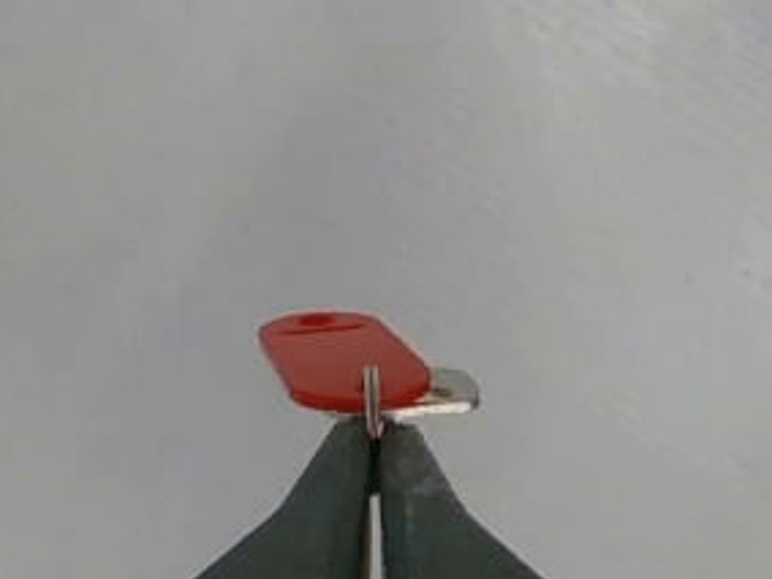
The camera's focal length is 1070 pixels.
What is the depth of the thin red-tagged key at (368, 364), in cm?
17.9
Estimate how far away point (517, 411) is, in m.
0.336
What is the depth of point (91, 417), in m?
0.347
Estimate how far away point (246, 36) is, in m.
0.315
